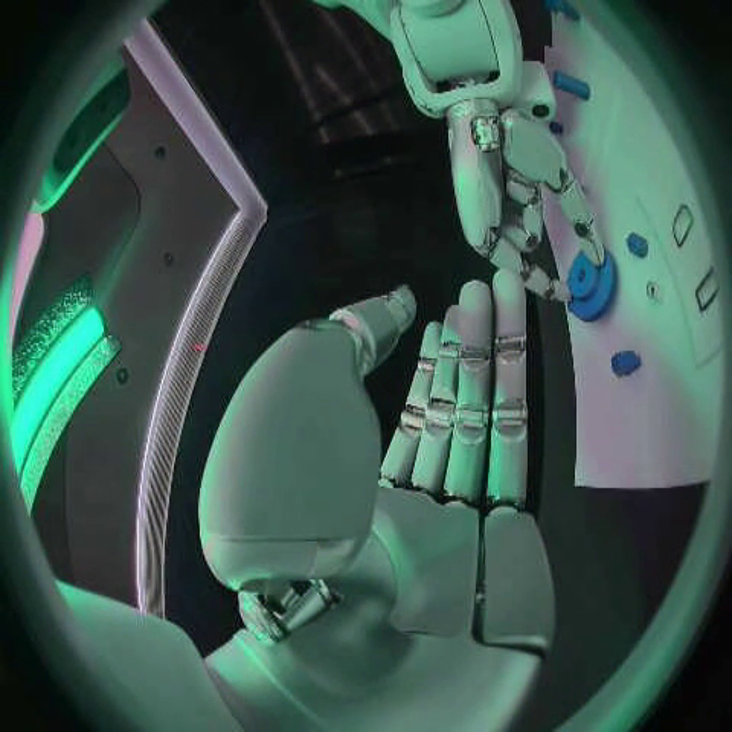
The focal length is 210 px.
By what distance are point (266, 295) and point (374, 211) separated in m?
0.704

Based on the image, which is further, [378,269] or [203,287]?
[203,287]

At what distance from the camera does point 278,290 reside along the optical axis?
3.395 ft

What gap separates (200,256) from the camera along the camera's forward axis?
1.115 metres

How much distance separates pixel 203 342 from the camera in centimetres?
117.7

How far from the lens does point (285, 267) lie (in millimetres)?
1075

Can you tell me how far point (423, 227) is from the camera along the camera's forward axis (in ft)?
2.619

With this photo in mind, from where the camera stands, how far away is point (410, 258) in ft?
2.537

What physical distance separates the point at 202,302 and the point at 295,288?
0.844m

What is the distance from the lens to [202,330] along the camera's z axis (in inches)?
46.07

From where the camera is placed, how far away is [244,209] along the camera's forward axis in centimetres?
132.3

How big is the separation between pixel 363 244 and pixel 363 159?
60.9 centimetres

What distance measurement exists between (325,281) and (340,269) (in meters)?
0.084

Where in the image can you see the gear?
(592, 284)

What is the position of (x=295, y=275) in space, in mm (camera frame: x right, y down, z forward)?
(-393, -389, 1015)

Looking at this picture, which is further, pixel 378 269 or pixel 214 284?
pixel 214 284

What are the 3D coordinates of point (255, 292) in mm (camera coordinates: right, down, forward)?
(-701, -368, 1130)
